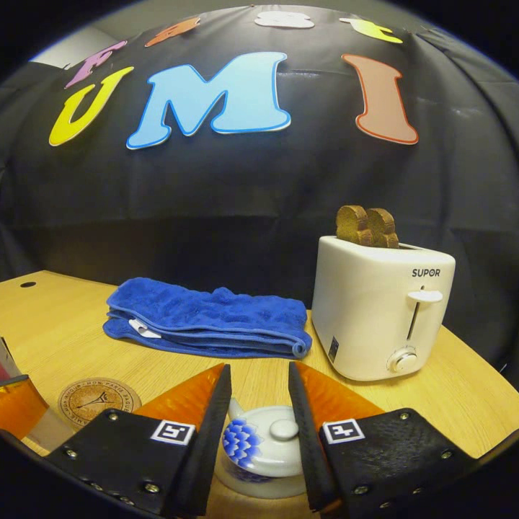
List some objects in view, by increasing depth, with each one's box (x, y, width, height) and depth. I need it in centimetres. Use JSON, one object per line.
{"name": "white toaster", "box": [311, 236, 145, 145], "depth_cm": 18.8}
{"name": "toast slice", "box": [367, 208, 32, 41], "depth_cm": 26.0}
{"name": "toast slice", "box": [336, 205, 37, 41], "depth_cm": 27.5}
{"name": "blue towel", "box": [103, 278, 208, 81], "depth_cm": 30.0}

